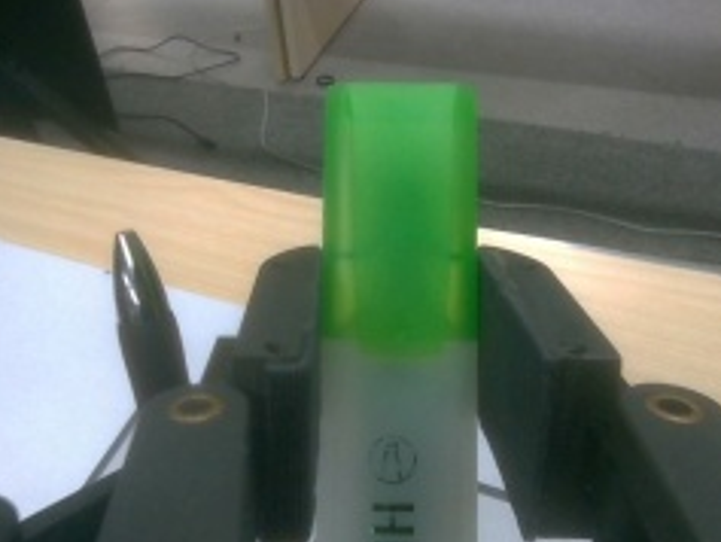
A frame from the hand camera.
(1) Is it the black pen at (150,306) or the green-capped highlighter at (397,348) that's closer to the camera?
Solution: That would be the green-capped highlighter.
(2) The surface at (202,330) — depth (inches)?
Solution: I'd estimate 11.0 inches.
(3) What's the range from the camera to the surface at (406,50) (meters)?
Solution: The surface at (406,50) sits about 1.774 meters away.
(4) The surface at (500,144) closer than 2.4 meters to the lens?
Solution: Yes.
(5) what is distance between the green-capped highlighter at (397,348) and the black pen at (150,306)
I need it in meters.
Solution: They're about 0.057 meters apart.
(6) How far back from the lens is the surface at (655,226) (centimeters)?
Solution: Estimated at 136.9 centimeters.
